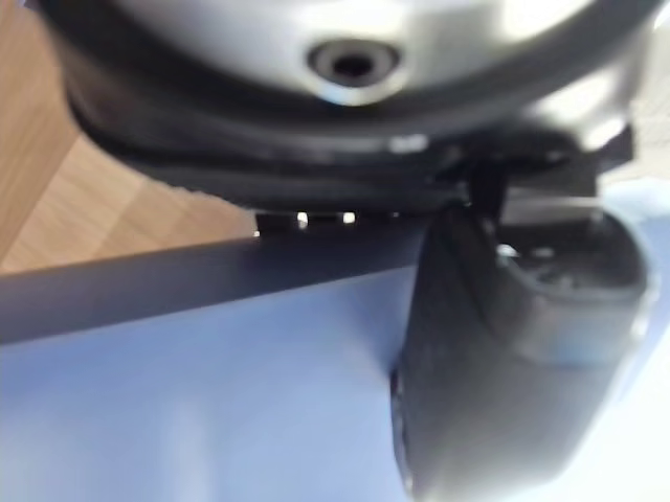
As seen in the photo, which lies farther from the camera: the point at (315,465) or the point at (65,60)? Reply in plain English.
The point at (315,465) is the more distant one.

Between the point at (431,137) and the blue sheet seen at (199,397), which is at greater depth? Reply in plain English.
The blue sheet seen at (199,397) is further.

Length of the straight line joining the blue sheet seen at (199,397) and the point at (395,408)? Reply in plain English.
Roughly 1.9 inches in a straight line.

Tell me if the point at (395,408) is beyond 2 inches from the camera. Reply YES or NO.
YES

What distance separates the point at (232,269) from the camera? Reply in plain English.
Around 2.8 inches.

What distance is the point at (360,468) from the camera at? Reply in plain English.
3.9 inches from the camera.

